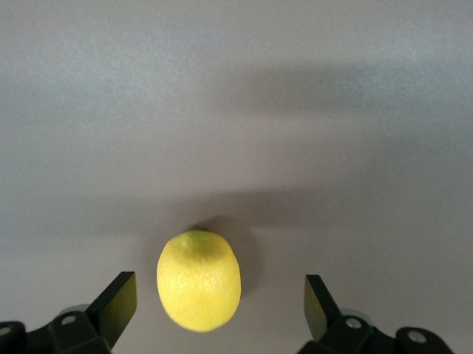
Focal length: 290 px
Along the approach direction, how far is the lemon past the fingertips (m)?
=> 0.027 m
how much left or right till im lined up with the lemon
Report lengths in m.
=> left 0.017 m
